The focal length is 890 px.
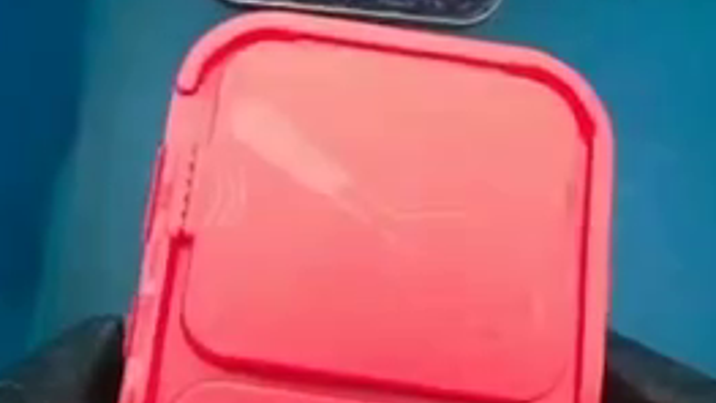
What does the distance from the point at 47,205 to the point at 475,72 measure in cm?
9.2

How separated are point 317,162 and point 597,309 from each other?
0.032m

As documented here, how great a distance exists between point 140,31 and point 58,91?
1.07 inches

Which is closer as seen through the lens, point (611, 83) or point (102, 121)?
point (102, 121)

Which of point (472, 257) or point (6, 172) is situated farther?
point (6, 172)

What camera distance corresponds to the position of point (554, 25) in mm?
194

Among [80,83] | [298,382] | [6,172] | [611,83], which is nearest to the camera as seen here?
[298,382]

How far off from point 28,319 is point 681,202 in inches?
5.15

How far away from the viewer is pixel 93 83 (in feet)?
0.564

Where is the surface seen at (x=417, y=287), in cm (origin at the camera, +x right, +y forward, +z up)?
(0.6, 9.0, -0.9)

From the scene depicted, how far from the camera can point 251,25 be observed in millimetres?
96

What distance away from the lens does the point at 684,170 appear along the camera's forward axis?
0.624ft

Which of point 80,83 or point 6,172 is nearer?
point 6,172

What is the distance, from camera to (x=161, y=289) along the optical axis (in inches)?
3.46

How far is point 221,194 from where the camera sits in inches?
3.54

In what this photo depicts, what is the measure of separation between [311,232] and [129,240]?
85mm

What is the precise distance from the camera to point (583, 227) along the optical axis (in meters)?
0.097

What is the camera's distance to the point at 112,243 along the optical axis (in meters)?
0.165

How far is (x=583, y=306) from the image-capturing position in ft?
0.305

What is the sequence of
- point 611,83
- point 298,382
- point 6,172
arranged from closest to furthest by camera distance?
point 298,382 → point 6,172 → point 611,83

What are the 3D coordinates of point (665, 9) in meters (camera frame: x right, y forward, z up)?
(0.066, 0.200, 0.042)

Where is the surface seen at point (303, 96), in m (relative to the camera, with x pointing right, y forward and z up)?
(-0.006, 0.094, 0.011)
